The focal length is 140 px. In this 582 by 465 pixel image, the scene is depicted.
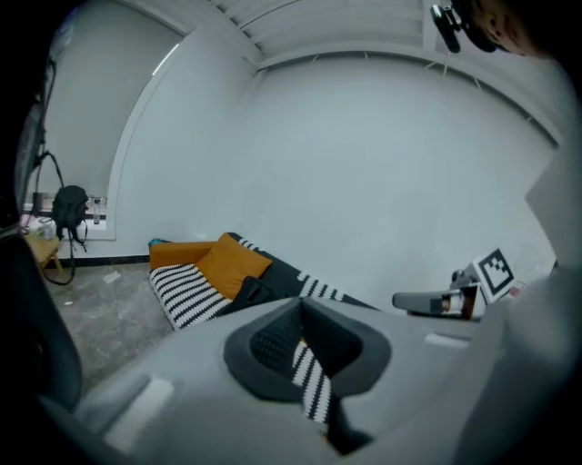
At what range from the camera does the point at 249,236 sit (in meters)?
1.174

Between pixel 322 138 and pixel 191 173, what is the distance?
1.424 meters

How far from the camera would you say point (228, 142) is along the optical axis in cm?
135.7

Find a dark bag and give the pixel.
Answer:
(68, 211)

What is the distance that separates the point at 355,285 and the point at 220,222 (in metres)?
1.363

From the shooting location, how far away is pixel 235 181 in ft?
4.157

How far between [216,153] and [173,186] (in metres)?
0.648

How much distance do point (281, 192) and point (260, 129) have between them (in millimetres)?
775

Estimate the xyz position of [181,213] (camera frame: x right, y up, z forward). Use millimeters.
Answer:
(-1328, 203, 1336)

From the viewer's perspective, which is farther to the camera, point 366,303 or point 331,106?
point 331,106

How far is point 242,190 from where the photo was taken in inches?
48.18

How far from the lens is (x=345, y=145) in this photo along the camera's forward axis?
2.776ft

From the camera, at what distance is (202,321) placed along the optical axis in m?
0.568

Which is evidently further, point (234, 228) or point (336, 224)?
point (234, 228)

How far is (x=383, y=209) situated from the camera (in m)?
0.742

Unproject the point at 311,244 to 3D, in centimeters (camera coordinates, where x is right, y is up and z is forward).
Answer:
(11.5, -9.4, 93.6)

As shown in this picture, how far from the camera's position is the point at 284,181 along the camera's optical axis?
1.041m

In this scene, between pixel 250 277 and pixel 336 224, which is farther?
pixel 336 224
